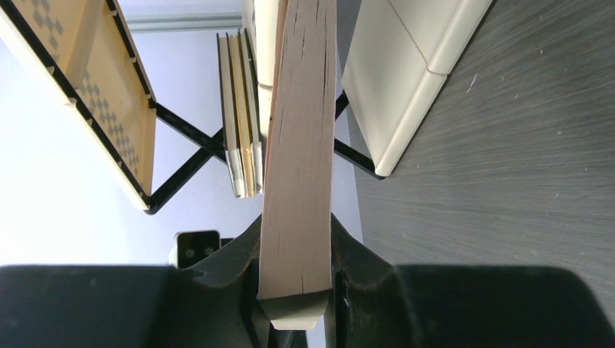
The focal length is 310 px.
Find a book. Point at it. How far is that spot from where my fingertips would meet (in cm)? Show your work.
Where the fingertips would meet: pixel (297, 215), depth ≈ 14.9 cm
Book: pixel (295, 228), depth ≈ 9.4 cm
Forward = object depth − fingertip depth = 9.4 − 14.9 = -5.5 cm
Right of the fingertips ≈ 0.1 cm
Down from the fingertips ≈ -0.3 cm
Straight-line distance = √(forward² + right² + down²) = √((-5.5)² + 0.1² + (-0.3)²) = 5.5 cm
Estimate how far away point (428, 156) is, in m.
0.444
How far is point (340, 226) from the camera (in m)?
0.118
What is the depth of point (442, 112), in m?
0.402
